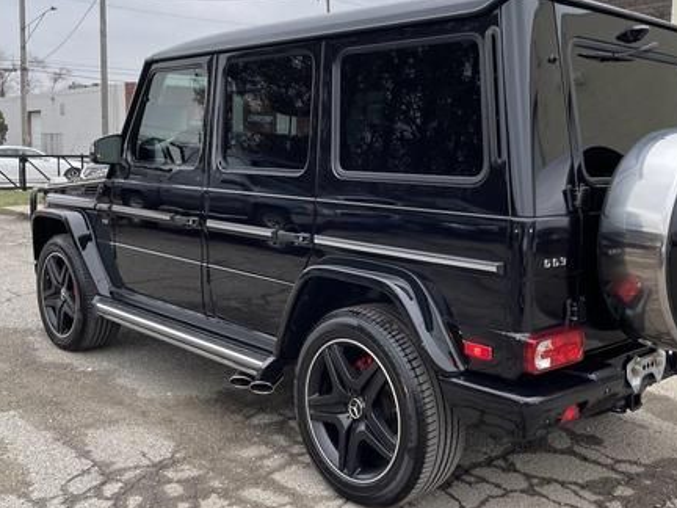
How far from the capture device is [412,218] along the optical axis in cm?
287

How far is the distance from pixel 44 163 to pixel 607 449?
852 inches

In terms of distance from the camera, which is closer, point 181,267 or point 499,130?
point 499,130

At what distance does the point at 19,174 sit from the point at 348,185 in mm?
21045

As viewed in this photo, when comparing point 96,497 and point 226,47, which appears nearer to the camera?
point 96,497

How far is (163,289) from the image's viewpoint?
4493 mm

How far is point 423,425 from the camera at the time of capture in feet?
9.18

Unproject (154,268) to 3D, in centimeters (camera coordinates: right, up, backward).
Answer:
(-111, -9, -452)

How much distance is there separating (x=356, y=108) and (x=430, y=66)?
45 centimetres

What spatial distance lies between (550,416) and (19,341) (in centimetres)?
453

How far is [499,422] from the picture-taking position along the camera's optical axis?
2.65 metres

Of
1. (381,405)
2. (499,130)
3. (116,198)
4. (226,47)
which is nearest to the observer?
(499,130)

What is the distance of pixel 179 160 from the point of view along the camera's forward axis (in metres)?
4.23

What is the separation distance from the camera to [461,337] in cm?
275

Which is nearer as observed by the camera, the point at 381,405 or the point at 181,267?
the point at 381,405

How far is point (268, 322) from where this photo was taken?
3.72 m

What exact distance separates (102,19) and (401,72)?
24256mm

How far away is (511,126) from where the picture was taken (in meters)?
2.55

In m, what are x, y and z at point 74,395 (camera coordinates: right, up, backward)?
(-1.58, -0.85, -4.54)

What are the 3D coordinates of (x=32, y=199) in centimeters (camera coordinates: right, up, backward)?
(-246, 44, -603)

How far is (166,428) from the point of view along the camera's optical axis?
4012 mm

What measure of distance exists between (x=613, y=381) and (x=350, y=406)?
110cm

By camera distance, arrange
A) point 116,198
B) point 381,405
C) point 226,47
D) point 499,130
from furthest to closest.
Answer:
point 116,198 → point 226,47 → point 381,405 → point 499,130
